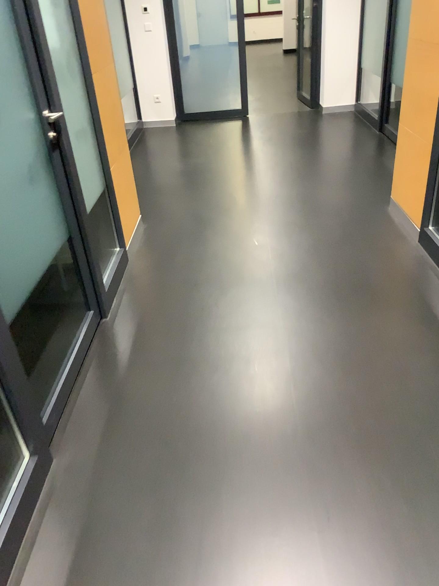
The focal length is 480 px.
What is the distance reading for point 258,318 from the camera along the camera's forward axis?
7.84 feet

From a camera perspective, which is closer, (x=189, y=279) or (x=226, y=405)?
(x=226, y=405)

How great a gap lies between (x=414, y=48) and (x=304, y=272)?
1.47 m

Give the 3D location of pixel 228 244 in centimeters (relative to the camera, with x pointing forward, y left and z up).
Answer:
(314, -7, 27)

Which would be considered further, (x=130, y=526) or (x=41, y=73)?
(x=41, y=73)

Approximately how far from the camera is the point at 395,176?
3.23 m

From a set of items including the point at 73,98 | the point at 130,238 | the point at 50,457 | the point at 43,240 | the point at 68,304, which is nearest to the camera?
the point at 50,457

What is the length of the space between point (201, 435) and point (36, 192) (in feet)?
3.62

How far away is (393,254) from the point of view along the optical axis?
286 cm

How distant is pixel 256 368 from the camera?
2070 mm

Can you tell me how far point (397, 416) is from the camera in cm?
177

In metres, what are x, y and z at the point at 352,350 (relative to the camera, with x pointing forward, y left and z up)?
(2.12, -0.58, -0.28)

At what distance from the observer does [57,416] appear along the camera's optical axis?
5.97 feet

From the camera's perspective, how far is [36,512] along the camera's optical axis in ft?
5.08

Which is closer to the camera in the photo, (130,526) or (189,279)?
(130,526)

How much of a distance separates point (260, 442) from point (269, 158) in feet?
11.2

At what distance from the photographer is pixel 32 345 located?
91.3 inches

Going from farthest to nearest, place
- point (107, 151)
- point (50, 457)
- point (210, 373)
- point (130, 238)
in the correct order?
point (130, 238) → point (107, 151) → point (210, 373) → point (50, 457)

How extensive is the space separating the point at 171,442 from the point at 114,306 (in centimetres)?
103

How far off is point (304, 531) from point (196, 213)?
2.62 meters

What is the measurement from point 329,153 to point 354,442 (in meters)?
3.50

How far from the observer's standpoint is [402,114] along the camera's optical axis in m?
2.99

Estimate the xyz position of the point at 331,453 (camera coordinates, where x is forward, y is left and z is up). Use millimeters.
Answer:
(1659, -387, -569)
